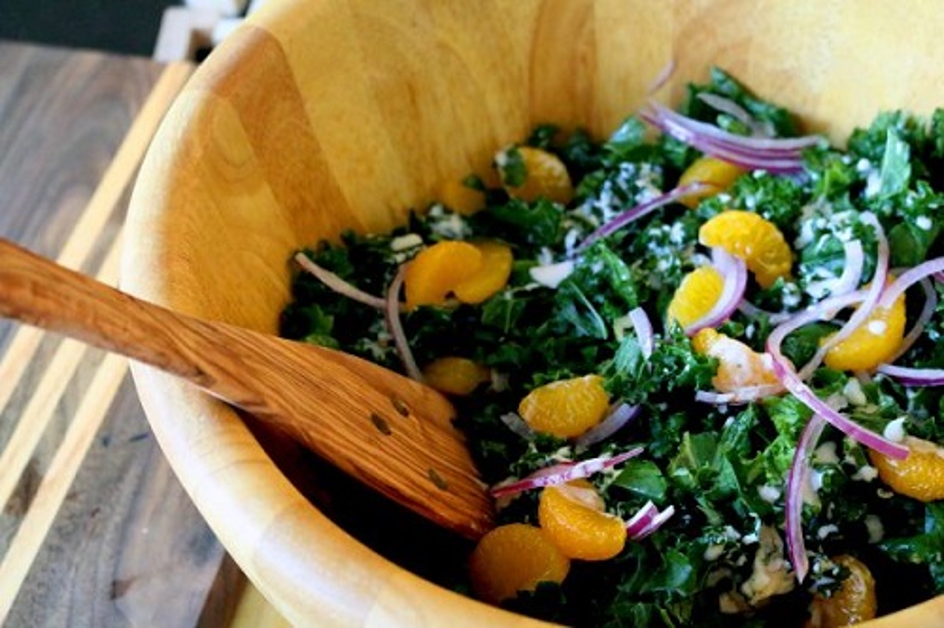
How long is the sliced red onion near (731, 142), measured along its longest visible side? 6.2 cm
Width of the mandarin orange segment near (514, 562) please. 2.1 cm
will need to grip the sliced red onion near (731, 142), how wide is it 1.0 cm
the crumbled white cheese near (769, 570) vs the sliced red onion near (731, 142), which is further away the sliced red onion
